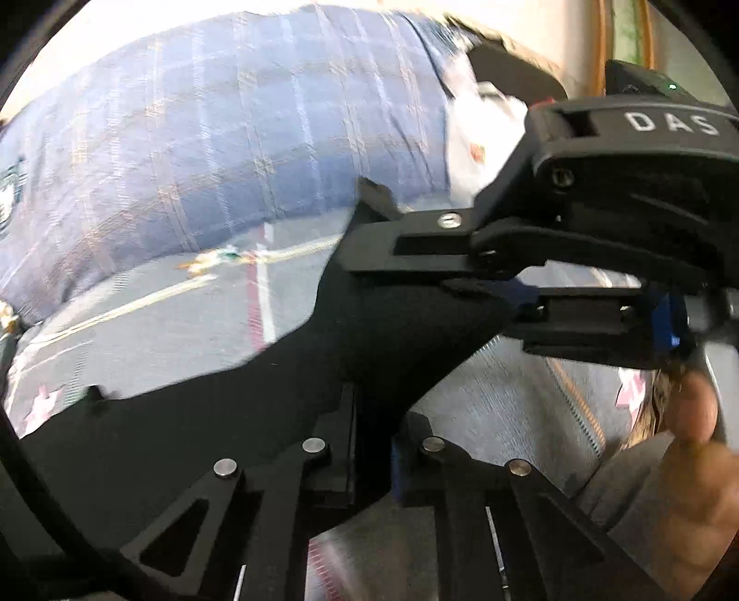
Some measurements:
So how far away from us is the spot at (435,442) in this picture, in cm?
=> About 7.9 cm.
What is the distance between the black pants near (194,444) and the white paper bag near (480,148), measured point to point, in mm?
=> About 545 mm.
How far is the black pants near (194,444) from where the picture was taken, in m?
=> About 0.146 m.
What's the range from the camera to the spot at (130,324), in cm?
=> About 24.4 cm.
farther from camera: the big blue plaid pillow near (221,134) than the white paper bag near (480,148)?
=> No.
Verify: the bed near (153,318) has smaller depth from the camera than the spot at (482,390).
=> No.
